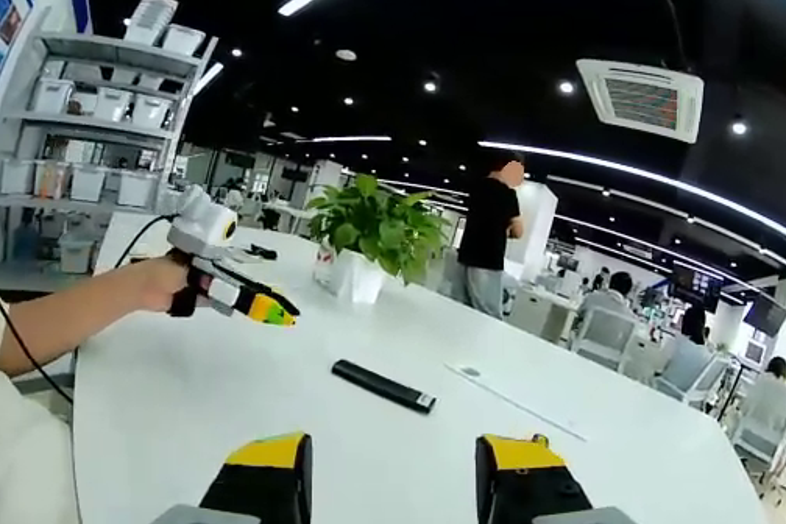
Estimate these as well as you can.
Q1. How long is the plant at (x=375, y=230) from one end to the other?
[a] 18 centimeters [b] 71 centimeters [c] 144 centimeters [d] 35 centimeters
A1. d

Q2. From the camera's point of view, is the remote at (x=384, y=385) or the person at (x=492, y=240) farther away?
[a] the person [b] the remote
A2. a

Q3. Taking depth into account, what's the distance between the person at (x=492, y=240) and the plant at (x=375, y=230)?
[a] 160 centimeters [b] 100 centimeters [c] 63 centimeters [d] 39 centimeters
A3. a

